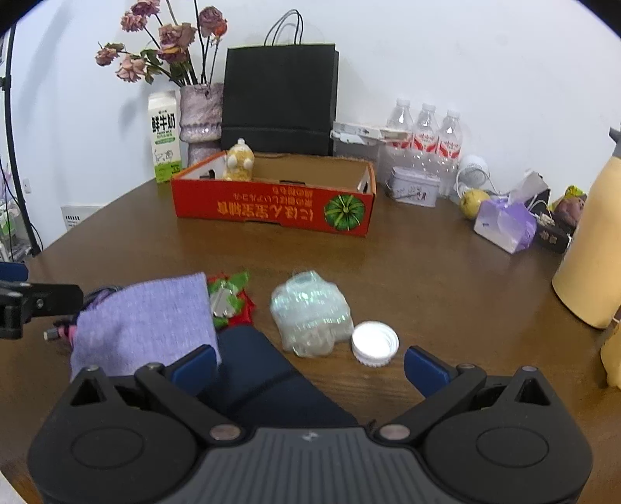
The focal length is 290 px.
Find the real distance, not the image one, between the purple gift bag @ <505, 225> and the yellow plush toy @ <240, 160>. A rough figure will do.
50 cm
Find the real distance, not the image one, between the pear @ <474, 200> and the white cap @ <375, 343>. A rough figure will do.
44 cm
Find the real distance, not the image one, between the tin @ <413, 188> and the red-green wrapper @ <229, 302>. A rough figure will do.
48 cm
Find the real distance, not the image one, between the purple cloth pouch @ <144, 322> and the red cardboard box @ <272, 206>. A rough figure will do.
27 cm
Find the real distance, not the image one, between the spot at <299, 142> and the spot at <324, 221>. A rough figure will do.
26 cm
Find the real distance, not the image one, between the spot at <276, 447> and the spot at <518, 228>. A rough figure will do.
54 cm
